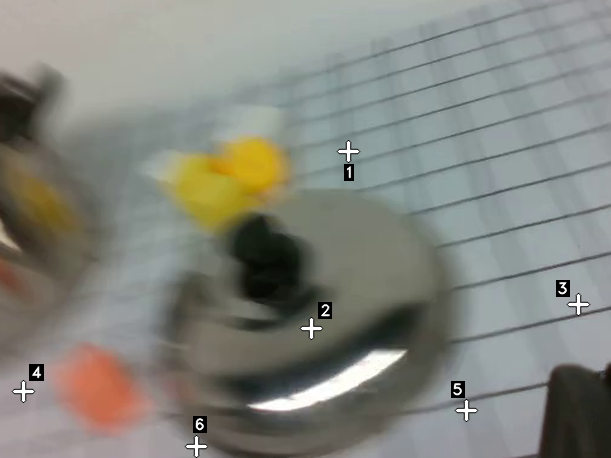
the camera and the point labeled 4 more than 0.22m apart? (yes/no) yes
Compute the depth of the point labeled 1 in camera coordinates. about 0.612m
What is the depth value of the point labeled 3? about 0.425m
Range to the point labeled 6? about 0.454m
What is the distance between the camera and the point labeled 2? about 0.435m
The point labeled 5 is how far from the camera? about 0.402m
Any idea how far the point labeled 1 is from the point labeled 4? about 0.313m
